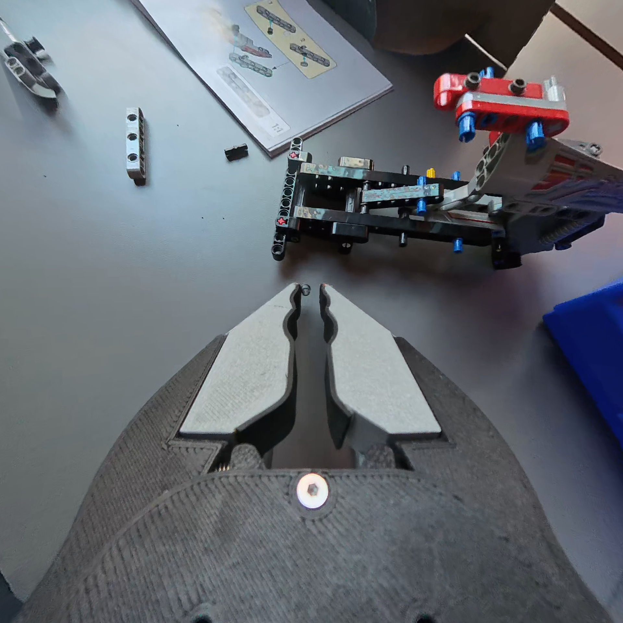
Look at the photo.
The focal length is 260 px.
Q: Determine whether the spot at 27,550 is positioned farther from the camera than the spot at 134,54. Return a boolean.
A: false
Q: Say how far the spot at 134,54 is from the spot at 355,555. Use cm.
A: 31.4 cm
Q: Compare the spot at 529,323 with the spot at 355,555: which one is closer to the camera?
A: the spot at 355,555
